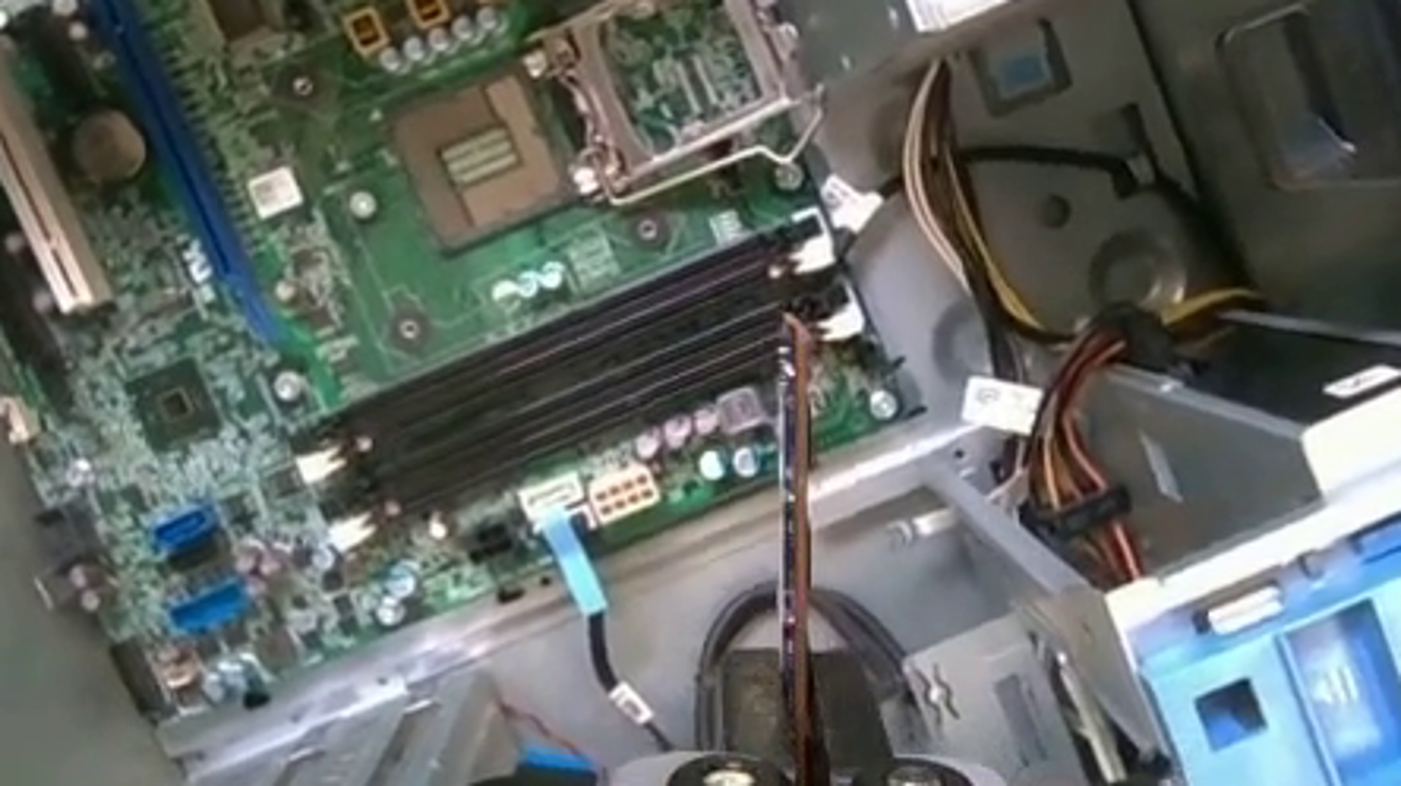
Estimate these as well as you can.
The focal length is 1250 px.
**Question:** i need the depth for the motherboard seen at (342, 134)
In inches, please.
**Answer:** 14.0

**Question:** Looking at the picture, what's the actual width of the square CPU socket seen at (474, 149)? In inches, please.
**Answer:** 1.6

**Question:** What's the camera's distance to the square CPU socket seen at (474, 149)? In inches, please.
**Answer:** 14.0

